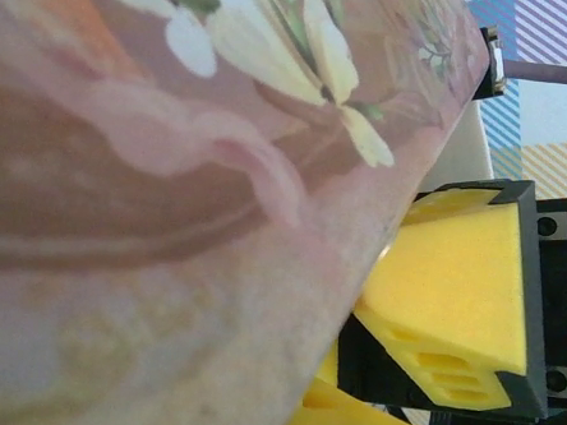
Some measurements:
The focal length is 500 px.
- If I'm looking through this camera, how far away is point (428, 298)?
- around 9.5 centimeters
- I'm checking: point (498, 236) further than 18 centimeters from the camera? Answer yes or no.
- no
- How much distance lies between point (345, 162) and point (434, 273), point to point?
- around 2.7 centimeters
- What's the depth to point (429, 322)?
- around 9.4 centimeters
